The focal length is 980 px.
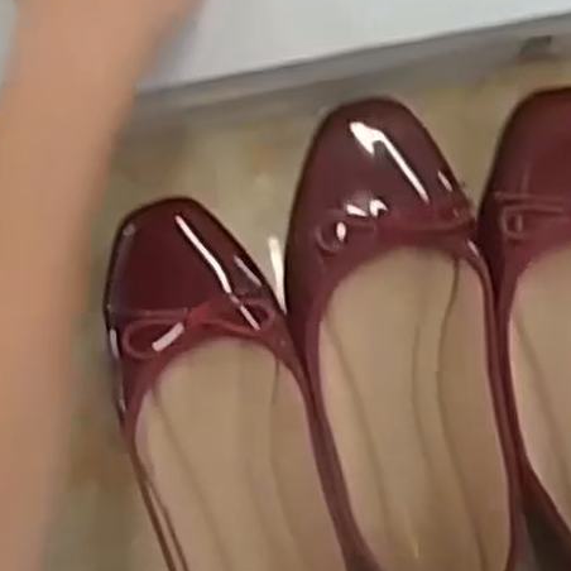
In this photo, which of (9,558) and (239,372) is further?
(239,372)

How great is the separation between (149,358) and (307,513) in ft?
0.337

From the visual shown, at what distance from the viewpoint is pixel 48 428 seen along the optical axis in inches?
13.43

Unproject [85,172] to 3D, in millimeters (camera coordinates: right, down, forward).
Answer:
(-72, -41, 353)

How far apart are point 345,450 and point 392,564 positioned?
55 mm

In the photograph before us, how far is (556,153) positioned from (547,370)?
3.90 inches

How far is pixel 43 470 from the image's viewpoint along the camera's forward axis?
33.8cm

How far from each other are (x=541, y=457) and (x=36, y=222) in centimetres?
24.9

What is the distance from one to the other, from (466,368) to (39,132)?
0.224 meters

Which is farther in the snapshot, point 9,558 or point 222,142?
point 222,142

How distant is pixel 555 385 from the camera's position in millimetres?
456

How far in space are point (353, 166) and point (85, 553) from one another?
0.740 feet

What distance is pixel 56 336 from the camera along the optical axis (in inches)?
13.55

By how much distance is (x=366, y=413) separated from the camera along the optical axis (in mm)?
461

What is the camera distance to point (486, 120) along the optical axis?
49.2 centimetres

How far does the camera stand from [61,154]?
0.348 meters

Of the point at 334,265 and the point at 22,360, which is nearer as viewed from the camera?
the point at 22,360

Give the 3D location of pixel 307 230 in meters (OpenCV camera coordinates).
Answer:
(0.010, -0.025, 0.462)

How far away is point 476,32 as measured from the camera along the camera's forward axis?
455 mm

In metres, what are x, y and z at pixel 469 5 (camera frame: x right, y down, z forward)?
(0.083, -0.127, 0.457)

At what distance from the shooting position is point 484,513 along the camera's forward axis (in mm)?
438
